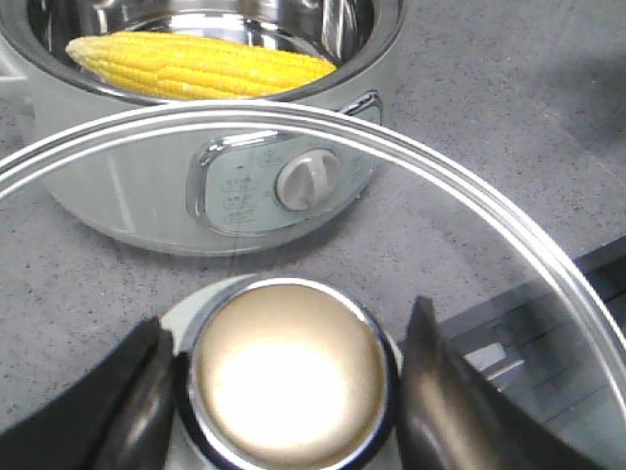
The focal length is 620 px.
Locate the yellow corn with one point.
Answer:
(200, 68)

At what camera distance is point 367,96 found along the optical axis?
0.34 meters

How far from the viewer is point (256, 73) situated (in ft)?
1.22

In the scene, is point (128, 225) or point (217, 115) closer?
point (217, 115)

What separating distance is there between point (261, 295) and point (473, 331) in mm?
317

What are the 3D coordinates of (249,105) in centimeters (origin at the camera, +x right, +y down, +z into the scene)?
(-2.3, -4.6, 22.0)

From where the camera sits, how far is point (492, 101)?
53.4 centimetres

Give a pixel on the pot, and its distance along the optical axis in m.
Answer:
(99, 171), 0.332 m

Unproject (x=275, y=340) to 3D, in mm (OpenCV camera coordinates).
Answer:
(-7, 20, 118)

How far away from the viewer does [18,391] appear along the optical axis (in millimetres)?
335

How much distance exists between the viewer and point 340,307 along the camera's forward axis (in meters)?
0.12

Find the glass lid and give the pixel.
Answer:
[489, 221]

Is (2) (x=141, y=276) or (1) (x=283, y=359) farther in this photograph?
(2) (x=141, y=276)

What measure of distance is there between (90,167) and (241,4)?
0.21m

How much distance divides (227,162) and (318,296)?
0.654 feet

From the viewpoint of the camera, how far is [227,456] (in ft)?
0.34

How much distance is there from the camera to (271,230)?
0.36 meters

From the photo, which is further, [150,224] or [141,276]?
[141,276]

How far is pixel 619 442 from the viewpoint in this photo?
200mm

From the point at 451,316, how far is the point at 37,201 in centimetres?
28.7
